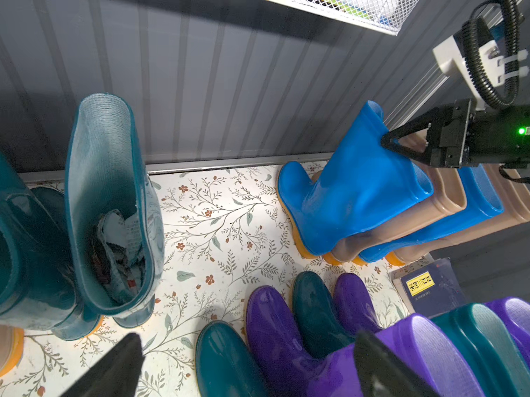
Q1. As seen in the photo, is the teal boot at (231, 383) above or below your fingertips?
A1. below

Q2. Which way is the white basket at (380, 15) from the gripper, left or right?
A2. right

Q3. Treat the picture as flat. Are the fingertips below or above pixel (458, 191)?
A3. below

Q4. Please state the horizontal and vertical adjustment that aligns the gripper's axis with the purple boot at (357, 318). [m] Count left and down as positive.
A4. -0.197, 0.262

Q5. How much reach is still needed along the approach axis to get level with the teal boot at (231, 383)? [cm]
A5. 11.7

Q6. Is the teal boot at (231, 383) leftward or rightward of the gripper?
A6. left

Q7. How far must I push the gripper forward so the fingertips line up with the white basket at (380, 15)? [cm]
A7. 31.7

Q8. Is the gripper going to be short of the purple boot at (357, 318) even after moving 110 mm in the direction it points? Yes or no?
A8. yes

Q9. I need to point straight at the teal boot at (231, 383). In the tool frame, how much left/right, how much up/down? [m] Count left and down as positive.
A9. 0.020, 0.245

